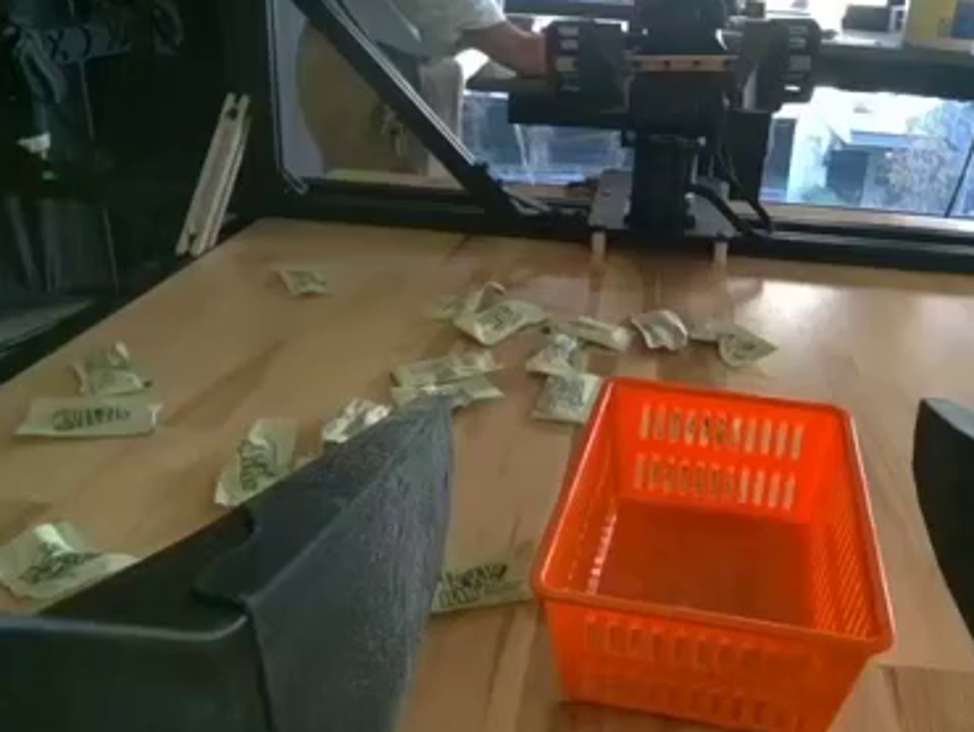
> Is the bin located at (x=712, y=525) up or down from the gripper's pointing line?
down
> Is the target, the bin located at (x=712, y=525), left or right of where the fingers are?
right
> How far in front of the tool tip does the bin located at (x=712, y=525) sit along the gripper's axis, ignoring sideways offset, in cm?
23.8 centimeters
